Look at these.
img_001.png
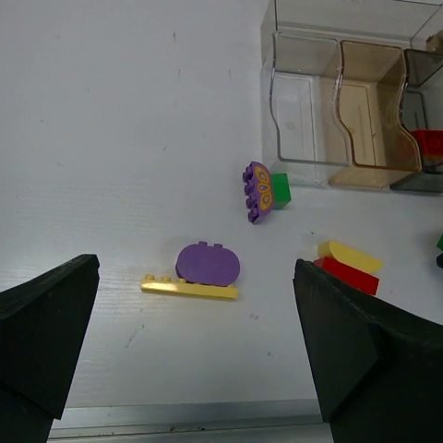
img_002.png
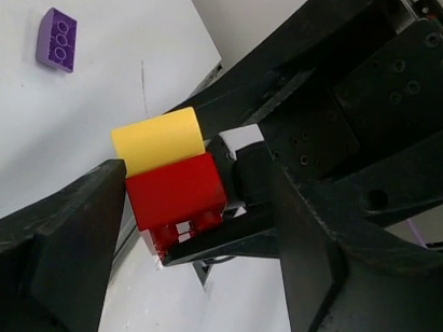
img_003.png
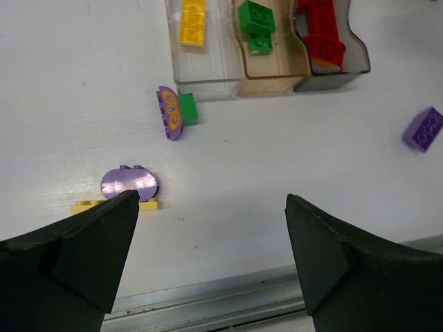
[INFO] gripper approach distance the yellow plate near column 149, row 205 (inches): 3.3
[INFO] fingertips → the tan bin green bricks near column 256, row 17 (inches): 11.7
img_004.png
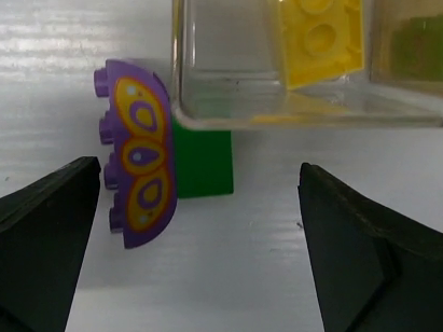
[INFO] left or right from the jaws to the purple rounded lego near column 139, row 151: left
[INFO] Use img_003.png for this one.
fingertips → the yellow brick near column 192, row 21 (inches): 11.3
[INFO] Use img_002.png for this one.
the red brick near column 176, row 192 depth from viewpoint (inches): 5.6
